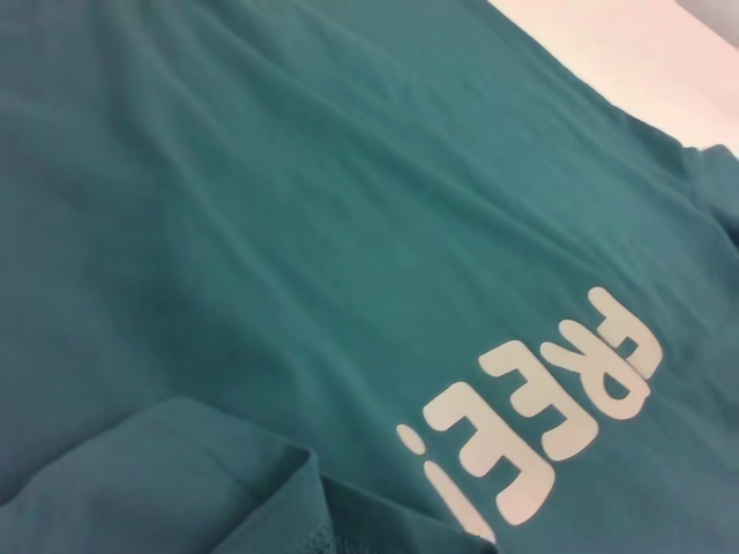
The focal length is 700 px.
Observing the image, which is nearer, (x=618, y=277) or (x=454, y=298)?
(x=454, y=298)

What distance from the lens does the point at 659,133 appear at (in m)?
0.491

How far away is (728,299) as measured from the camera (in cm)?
39.8

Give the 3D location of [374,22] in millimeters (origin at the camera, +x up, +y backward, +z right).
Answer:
(167, -454, 8)

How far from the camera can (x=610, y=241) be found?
1.294ft

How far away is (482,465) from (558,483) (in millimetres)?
33

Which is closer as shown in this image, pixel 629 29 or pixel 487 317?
pixel 487 317

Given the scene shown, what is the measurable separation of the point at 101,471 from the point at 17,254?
0.090 m

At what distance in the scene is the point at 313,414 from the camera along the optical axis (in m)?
0.244

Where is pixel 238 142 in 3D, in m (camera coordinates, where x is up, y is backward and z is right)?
(0.065, -0.327, -0.057)

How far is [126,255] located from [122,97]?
94mm

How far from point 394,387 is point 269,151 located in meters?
0.131

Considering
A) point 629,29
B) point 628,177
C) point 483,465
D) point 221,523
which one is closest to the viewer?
point 221,523

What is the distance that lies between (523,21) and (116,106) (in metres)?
0.356

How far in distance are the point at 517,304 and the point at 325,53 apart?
0.608ft

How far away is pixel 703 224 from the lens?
1.434ft

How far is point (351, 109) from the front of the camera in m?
0.381

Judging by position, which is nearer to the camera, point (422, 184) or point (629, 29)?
point (422, 184)

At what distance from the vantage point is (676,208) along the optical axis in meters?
0.441

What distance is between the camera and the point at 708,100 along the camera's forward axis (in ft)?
1.932

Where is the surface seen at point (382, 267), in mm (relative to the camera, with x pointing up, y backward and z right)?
(7, -313, 9)

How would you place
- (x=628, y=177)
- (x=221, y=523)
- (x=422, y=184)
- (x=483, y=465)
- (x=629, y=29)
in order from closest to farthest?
1. (x=221, y=523)
2. (x=483, y=465)
3. (x=422, y=184)
4. (x=628, y=177)
5. (x=629, y=29)

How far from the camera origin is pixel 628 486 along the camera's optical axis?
28.7cm
